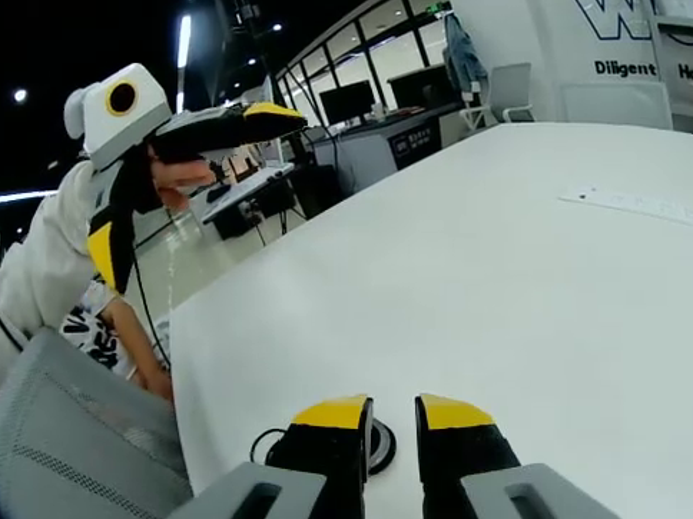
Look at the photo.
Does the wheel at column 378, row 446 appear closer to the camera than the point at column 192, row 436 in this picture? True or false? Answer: true
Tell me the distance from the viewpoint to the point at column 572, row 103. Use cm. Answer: 75.6 centimeters
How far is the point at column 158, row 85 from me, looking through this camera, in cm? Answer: 17.7 centimeters
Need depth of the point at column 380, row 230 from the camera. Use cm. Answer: 48.3 centimeters
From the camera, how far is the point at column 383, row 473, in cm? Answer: 16.2 centimeters
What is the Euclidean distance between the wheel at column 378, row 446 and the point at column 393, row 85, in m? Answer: 3.875 meters
